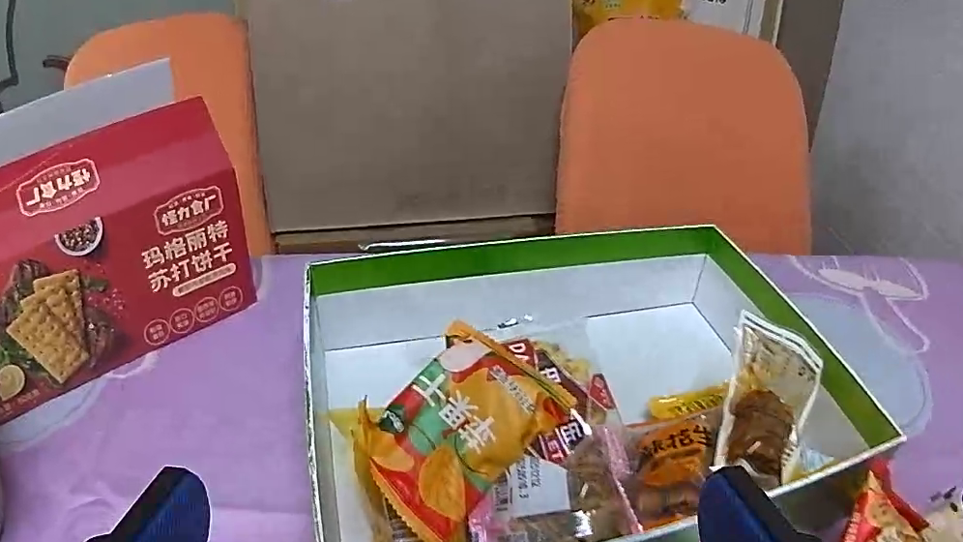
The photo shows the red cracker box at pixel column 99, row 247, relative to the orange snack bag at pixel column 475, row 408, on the left.
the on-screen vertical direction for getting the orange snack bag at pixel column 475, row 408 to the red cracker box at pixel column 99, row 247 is up
